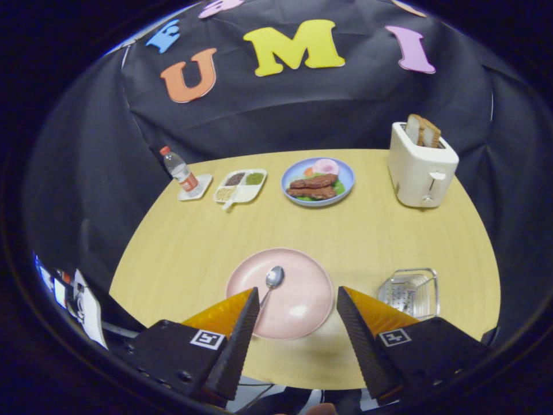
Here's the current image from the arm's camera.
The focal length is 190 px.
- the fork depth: Not in view.
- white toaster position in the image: (421,167)
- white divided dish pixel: (240,185)
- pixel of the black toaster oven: No black toaster oven in this image.
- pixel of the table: (362,230)
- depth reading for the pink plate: 337 millimetres.
